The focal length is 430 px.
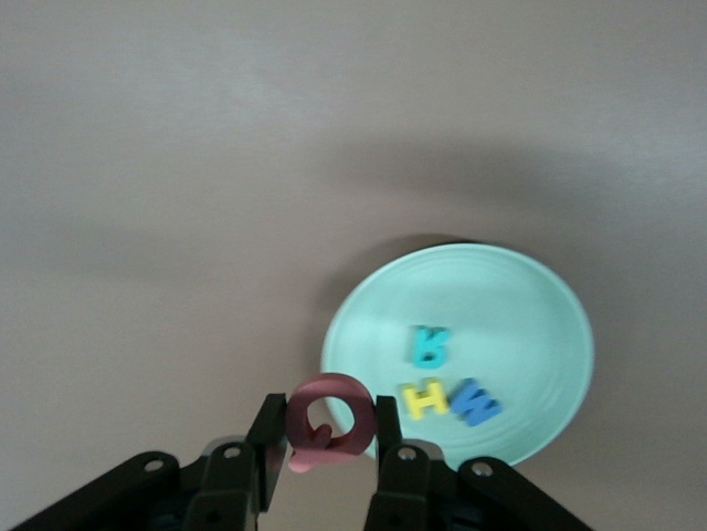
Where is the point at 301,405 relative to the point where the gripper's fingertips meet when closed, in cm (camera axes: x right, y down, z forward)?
(-0.9, -1.5, -1.6)

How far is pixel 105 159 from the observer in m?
0.308

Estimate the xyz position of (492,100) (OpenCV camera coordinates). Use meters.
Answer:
(0.091, -0.115, 0.288)

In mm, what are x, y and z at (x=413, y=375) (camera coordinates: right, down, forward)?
(46, 85, 347)

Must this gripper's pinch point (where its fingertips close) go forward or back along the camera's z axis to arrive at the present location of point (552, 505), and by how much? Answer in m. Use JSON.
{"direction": "back", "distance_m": 0.068}

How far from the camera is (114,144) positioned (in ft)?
1.000

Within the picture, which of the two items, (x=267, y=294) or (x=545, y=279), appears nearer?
(x=545, y=279)

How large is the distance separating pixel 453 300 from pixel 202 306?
19.7cm

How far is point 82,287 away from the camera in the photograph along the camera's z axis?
33.9cm

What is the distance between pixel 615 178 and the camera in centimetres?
30.0

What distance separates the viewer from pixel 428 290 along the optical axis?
12.71 inches

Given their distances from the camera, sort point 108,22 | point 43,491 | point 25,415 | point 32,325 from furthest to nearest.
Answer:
point 43,491
point 25,415
point 32,325
point 108,22

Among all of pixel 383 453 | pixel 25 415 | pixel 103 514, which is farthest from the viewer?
pixel 25 415

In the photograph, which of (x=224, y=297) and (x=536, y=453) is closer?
(x=224, y=297)

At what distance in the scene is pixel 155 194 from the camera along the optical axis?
31.5cm

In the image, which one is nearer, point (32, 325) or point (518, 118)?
point (518, 118)

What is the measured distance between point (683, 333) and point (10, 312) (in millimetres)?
541

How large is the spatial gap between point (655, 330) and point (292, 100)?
326mm

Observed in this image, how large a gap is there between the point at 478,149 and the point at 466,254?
0.074 metres

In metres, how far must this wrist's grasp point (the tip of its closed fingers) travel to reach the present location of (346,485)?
0.262

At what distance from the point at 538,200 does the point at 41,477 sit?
0.500 m

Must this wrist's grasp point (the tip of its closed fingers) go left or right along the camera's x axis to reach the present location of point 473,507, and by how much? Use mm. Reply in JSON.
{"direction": "right", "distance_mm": 39}

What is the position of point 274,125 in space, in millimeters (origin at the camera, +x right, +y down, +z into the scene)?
(-57, -101, 298)

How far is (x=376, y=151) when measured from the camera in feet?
0.985

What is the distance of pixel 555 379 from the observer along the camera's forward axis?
1.099 ft

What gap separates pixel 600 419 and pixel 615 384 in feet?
0.115

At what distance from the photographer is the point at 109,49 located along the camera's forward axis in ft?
0.938
